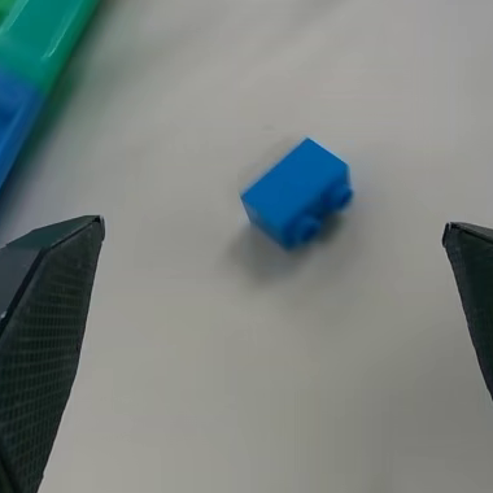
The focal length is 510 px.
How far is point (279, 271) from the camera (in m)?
0.171
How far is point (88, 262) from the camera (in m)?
0.092
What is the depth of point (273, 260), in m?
0.174
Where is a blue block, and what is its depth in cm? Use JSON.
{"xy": [295, 191], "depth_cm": 17.0}
